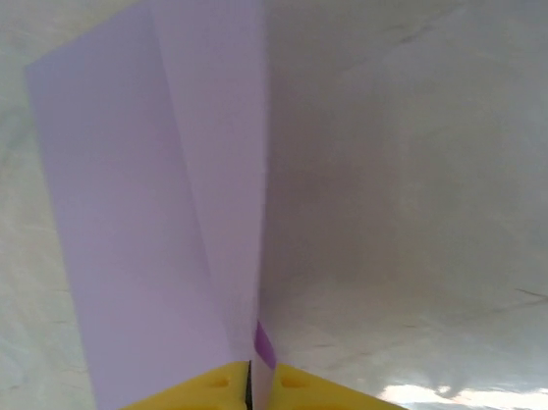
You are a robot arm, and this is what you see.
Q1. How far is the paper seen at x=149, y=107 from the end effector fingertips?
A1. 11.0cm.

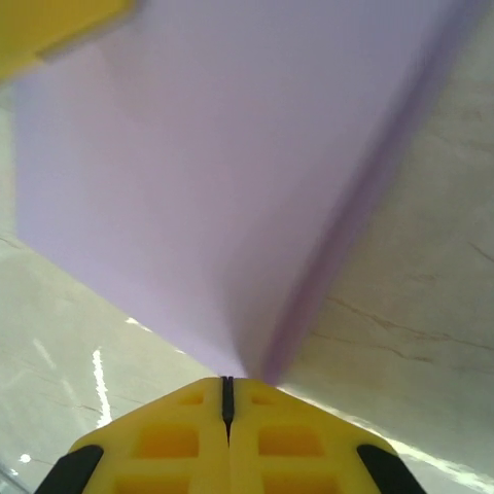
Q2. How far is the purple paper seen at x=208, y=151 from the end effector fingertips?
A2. 5.6cm.

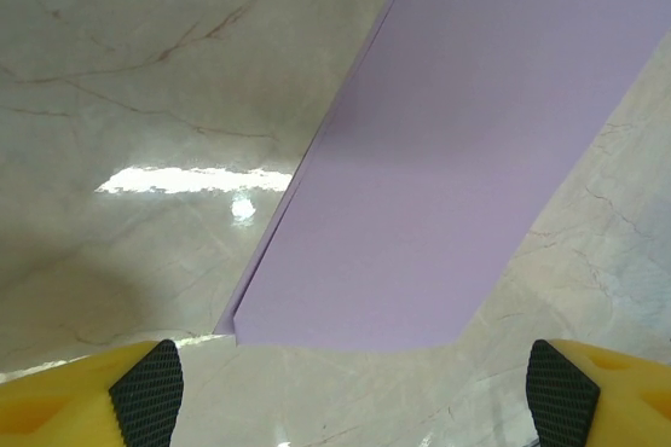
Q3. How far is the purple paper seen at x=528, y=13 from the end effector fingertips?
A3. 9.0cm.

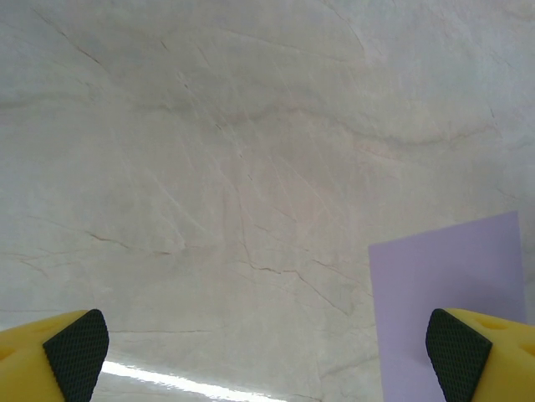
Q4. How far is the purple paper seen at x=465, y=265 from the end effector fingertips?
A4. 29.0cm.

